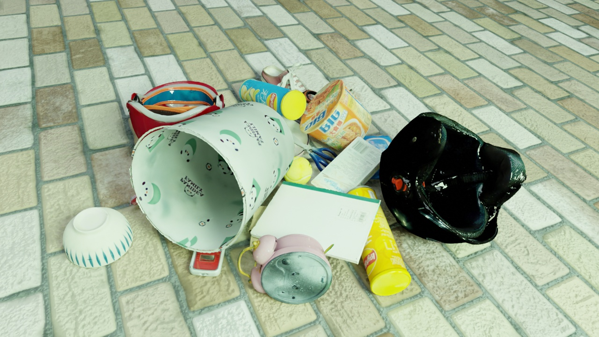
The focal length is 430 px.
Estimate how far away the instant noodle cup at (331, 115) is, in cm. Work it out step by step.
Edges: (323, 86), (364, 136)
Real size parallel to the image plane ≈ 15.1 cm
Size in pixels = sqrt((364 - 323)^2 + (136 - 86)^2) = 65 px
Depth = focal length * real size / size in pixels = 430 * 15.1 / 65 = 99.9 cm
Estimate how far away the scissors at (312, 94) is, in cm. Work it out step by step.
Edges: (306, 100), (352, 89)
Real size parallel to the image plane ≈ 12.4 cm
Size in pixels = sqrt((352 - 306)^2 + (100 - 89)^2) = 47 px
Depth = focal length * real size / size in pixels = 430 * 12.4 / 47 = 113.4 cm
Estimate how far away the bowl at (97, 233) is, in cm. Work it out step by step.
Edges: (62, 237), (133, 237)
Real size parallel to the image plane ≈ 12.7 cm
Size in pixels = 133 - 62 = 71 px
Depth = focal length * real size / size in pixels = 430 * 12.7 / 71 = 76.9 cm
